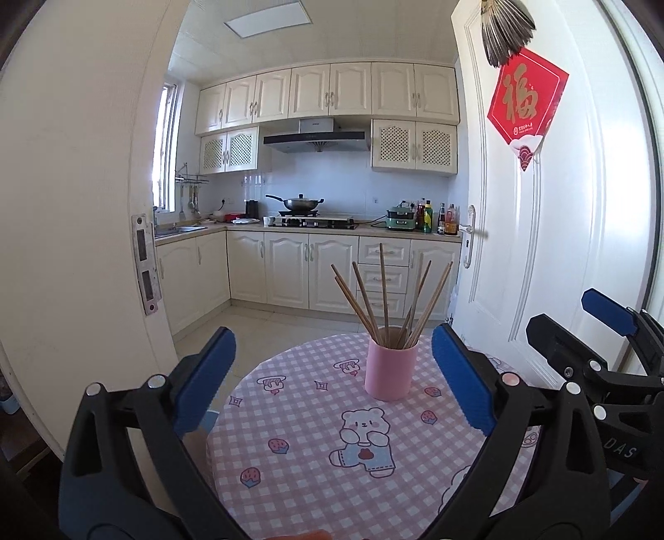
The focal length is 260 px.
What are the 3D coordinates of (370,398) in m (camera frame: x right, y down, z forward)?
(0.061, 0.238, 0.380)

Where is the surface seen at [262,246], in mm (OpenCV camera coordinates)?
(-619, -78, 2143)

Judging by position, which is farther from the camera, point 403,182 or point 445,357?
point 403,182

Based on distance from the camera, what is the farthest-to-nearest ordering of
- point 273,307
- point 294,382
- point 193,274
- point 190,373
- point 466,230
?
point 273,307 → point 193,274 → point 466,230 → point 294,382 → point 190,373

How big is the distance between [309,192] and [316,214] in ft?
0.876

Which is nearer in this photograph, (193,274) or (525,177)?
(525,177)

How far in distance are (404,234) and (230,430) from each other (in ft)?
5.899

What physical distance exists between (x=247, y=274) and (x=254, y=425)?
2044 millimetres

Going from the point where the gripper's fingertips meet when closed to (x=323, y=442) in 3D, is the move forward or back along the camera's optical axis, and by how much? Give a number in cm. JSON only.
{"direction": "forward", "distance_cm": 15.5}

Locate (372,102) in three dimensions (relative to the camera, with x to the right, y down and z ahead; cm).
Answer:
(32.2, -128.0, 185.9)

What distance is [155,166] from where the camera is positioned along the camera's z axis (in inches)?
74.96

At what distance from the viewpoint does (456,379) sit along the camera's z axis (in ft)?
0.279

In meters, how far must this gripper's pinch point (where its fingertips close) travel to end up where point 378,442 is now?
0.277

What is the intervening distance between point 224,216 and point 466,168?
7.825 feet

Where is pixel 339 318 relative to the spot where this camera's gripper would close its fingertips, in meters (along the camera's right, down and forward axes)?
(0.045, 0.493, 2.004)

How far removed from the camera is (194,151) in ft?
7.500

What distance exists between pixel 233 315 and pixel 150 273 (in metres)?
2.001

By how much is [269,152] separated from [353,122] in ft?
3.053

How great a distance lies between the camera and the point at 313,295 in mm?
2153

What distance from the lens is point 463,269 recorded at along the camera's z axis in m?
0.973

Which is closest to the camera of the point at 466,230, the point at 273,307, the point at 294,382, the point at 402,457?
the point at 402,457

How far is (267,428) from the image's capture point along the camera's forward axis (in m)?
0.300

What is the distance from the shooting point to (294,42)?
1504mm

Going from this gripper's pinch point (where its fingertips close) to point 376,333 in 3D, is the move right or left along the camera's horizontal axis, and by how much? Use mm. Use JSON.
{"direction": "right", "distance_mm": 65}

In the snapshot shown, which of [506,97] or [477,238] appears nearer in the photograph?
[506,97]

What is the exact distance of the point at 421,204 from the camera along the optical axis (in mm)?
2217

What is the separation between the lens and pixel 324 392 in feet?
1.289
